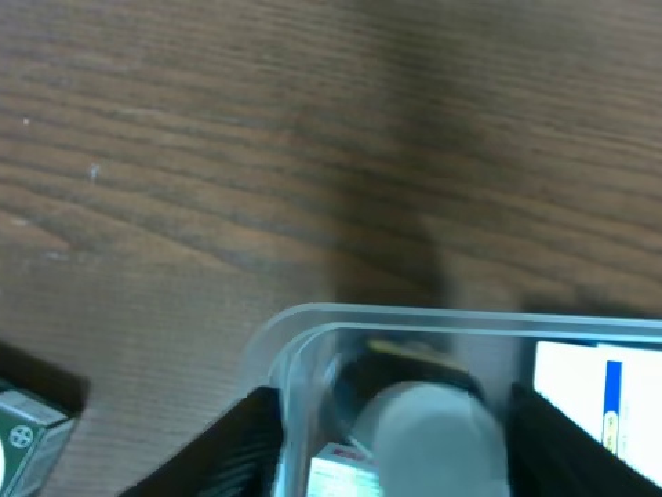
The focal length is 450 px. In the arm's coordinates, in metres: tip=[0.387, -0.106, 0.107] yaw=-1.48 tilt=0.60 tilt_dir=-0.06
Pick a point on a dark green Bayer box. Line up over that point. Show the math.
Dark green Bayer box: at (3, 430)
Where the gripper would land: (354, 356)
Error right in the picture ≈ -0.135 m
Error up in the picture ≈ -0.027 m
Picture right, in the arm's axes = (cos(yaw), sin(yaw)) = (cos(-1.48), sin(-1.48)) = (0.091, -0.996)
Picture up, in the arm's axes = (-sin(yaw), cos(yaw)) = (0.996, 0.091)
Move = error right × picture right + error up × picture up = -0.135 × (0.091, -0.996) + (-0.027) × (0.996, 0.091) = (-0.039, 0.132) m
New position = tip + move = (0.387, -0.106) + (-0.039, 0.132) = (0.348, 0.026) m
Length of the move = √((-0.039)² + 0.132²) = 0.138 m
Lined up to begin with (within 0.02 m)? 0.138 ≥ 0.02, so no
